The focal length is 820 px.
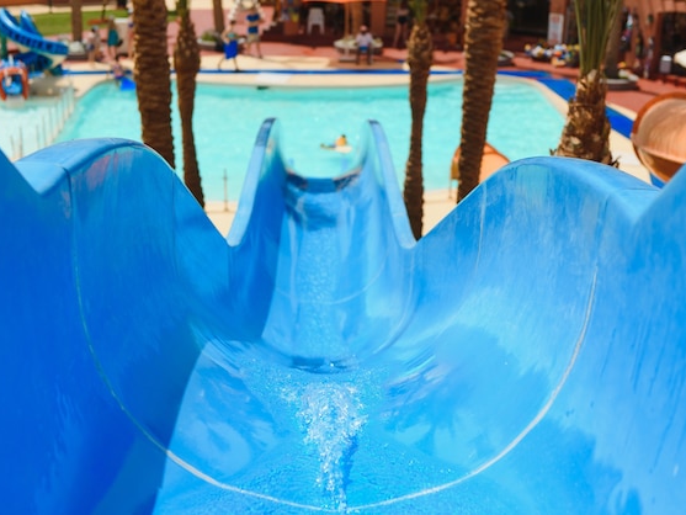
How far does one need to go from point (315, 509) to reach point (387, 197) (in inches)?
233

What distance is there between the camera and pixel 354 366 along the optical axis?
19.0 feet

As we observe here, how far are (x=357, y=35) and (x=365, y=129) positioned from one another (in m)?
12.6

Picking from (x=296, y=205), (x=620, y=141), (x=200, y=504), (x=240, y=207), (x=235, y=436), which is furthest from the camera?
(x=620, y=141)

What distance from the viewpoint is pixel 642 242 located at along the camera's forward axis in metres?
2.92

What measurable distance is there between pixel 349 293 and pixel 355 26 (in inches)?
773

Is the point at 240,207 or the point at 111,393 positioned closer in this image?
the point at 111,393

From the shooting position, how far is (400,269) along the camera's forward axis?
7.41 m

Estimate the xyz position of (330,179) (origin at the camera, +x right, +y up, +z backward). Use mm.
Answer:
(-186, 1179, -12440)

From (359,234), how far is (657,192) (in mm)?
6719

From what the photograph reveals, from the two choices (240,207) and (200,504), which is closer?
(200,504)

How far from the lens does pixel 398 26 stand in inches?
1061

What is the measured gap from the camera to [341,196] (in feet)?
37.8

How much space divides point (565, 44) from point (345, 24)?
7314 mm

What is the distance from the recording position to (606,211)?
3226 millimetres

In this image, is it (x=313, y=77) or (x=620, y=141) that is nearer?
(x=620, y=141)

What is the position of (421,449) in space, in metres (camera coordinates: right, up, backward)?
(0.36, -0.88, -3.78)

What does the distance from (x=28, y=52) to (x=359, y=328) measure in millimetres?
15979

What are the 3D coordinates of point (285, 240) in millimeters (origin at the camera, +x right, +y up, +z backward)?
(-670, 192, -9554)

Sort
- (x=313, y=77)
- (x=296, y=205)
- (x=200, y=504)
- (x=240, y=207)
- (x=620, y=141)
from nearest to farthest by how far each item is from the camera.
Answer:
(x=200, y=504) → (x=240, y=207) → (x=296, y=205) → (x=620, y=141) → (x=313, y=77)

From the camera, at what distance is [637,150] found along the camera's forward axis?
417 inches

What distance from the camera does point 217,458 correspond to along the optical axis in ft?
11.9

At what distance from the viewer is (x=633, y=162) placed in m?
14.0
